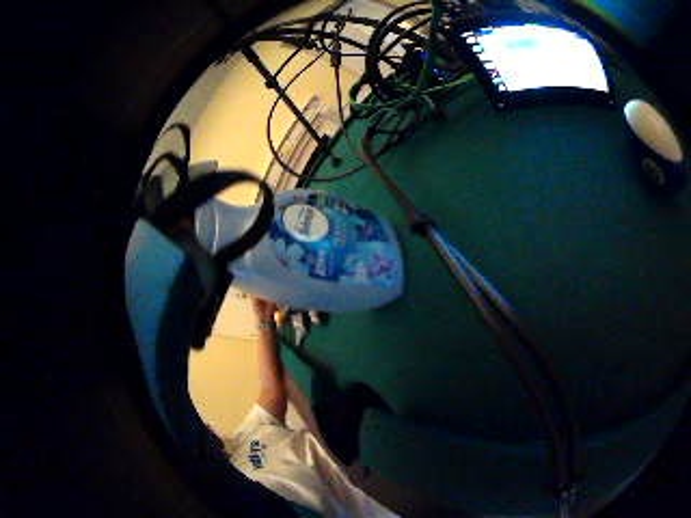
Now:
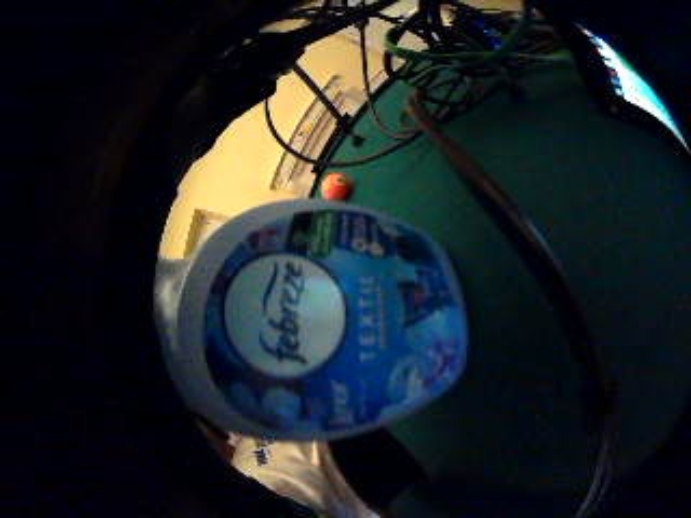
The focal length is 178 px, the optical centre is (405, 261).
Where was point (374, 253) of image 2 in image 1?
[343, 212]
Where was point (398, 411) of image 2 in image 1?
[352, 284]
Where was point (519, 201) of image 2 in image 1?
[430, 188]
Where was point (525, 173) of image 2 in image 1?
[435, 171]
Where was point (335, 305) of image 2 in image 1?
[324, 223]
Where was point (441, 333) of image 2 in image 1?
[379, 252]
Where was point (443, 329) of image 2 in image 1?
[381, 251]
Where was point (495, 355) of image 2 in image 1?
[419, 277]
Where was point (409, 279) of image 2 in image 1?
[360, 224]
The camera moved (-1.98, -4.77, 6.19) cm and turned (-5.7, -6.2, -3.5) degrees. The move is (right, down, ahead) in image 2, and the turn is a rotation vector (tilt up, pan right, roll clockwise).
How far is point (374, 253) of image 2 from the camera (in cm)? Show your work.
Match in image 1: (343, 212)
Lens distortion: small
Corrected for the turn = (343, 212) rotated by (5.7, 6.2, 3.5) degrees = (366, 191)
Shift in y = 191 − 253 = -62 px
Pixels from centre = 191 − 261 = -70 px
Depth = (focal length × move down − pixels from centre × move ahead) / shift = (178 × (-4.77) − (-70) × 6.19) / (-62) = (-849.06 − (-433.3)) / (-62) = -415.76 / (-62) = 6.7 cm
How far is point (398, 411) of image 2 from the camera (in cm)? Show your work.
Match in image 1: (352, 284)
Lens distortion: too large to triangulate
Depth ≈ 4.3 cm
